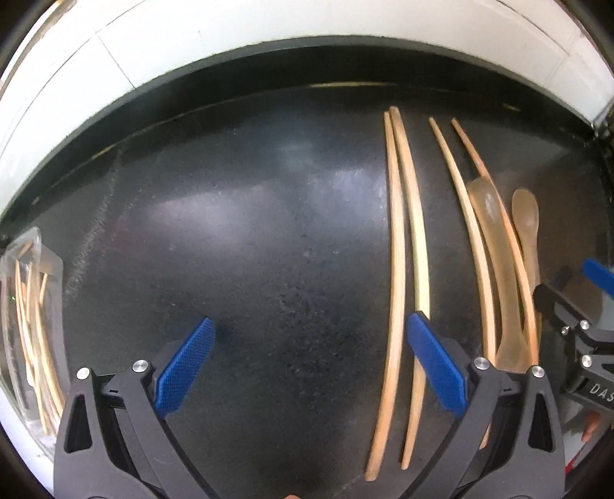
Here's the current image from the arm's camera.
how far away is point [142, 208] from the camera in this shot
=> 13.6 cm
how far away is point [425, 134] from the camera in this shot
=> 13.7 cm
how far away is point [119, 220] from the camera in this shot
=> 13.6 cm
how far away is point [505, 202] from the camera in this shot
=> 12.2 cm
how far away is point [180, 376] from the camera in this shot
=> 7.0 cm
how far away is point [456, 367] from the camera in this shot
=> 6.5 cm
